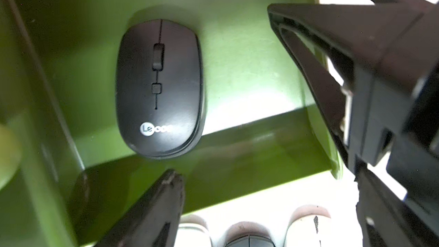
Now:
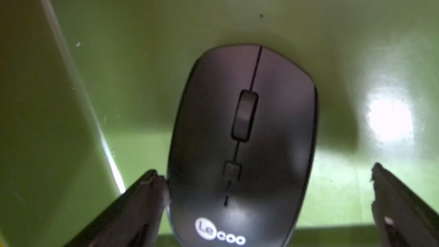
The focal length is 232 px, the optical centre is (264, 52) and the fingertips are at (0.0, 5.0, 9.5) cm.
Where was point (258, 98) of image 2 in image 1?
[164, 46]
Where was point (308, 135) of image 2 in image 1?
[197, 66]
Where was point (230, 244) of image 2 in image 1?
[163, 132]
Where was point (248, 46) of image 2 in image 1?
[154, 20]
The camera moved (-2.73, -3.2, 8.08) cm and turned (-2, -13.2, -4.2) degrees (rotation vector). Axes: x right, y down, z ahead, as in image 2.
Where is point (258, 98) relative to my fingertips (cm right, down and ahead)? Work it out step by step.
In image 1: (164, 46)
Lens distortion: small
With the camera's turn undone = (164, 46) rotated by (2, 13.2, 4.2) degrees = (223, 34)
Disparity in y = 34 - 98 = -64 px
Pixels from centre = 34 - 52 = -18 px
Depth = (focal length * move down - pixels from centre * move ahead) / disparity = (232 * (-3.2) - (-18) * 8.08) / (-64) = (-742.4 - (-145.44)) / (-64) = -596.96 / (-64) = 9.3 cm
Right of the camera ≈ -0.3 cm
Down from the camera ≈ 1.7 cm
From the fingertips = (right, down, depth) - fingertips = (-0.3, 1.7, 9.3) - (0.0, 5.0, 9.5) = (-0.3, -3.3, -0.2) cm
Between the fingers? no
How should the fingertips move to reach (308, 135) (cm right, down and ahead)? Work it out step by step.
In image 1: (197, 66)
Lens distortion: small
With the camera's turn undone = (197, 66) rotated by (2, 13.2, 4.2) degrees = (252, 55)
Disparity in y = 55 - 135 = -80 px
Pixels from centre = 55 - 52 = 3 px
Depth = (focal length * move down - pixels from centre * move ahead) / disparity = (232 * (-3.2) - 3 * 8.08) / (-80) = (-742.4 - 24.24) / (-80) = -766.64 / (-80) = 9.6 cm
Right of the camera ≈ 1.8 cm
Down from the camera ≈ 3.2 cm
From the fingertips = (right, down, depth) - fingertips = (1.8, 3.2, 9.6) - (0.0, 5.0, 9.5) = (1.8, -1.8, 0.1) cm
Between the fingers? maybe
